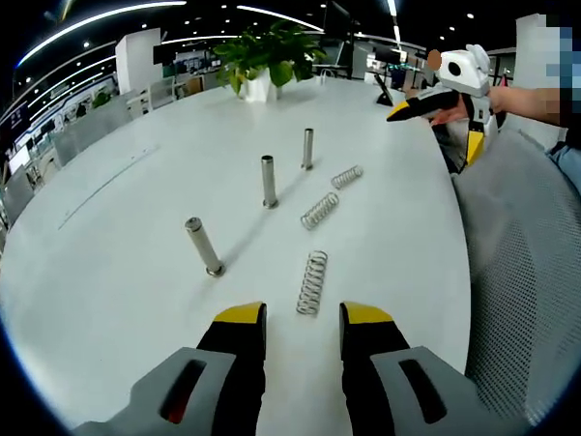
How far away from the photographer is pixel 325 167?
11.26 inches

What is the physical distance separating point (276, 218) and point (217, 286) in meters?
0.09

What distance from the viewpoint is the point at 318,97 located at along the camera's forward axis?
682 mm

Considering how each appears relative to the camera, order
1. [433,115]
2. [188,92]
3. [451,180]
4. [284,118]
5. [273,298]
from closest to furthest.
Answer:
[273,298] → [433,115] → [451,180] → [284,118] → [188,92]

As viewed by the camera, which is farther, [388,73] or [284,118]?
[388,73]

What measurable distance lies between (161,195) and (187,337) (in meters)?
0.20

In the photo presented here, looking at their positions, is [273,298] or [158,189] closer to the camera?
[273,298]

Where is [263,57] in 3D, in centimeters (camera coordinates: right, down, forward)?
(-8.4, -46.7, 45.9)

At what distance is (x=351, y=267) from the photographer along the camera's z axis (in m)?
0.17

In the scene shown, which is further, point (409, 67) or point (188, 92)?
point (409, 67)

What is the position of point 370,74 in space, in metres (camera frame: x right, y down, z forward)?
(2.176, -3.945, 4.309)

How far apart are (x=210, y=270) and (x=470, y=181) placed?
0.38 m

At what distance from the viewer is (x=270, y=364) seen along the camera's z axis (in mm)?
113

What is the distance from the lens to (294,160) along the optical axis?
0.984ft

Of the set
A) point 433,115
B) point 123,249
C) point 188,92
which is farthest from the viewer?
point 188,92

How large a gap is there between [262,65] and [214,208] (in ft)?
1.69

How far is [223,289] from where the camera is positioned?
154 millimetres

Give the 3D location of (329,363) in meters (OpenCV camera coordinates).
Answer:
(0.025, 0.100, 0.112)

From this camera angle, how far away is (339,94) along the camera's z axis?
0.76 meters

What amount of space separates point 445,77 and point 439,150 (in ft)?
0.76

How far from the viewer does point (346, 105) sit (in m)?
0.60

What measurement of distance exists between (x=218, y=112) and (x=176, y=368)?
64.0 centimetres

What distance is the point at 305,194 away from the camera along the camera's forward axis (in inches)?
9.44
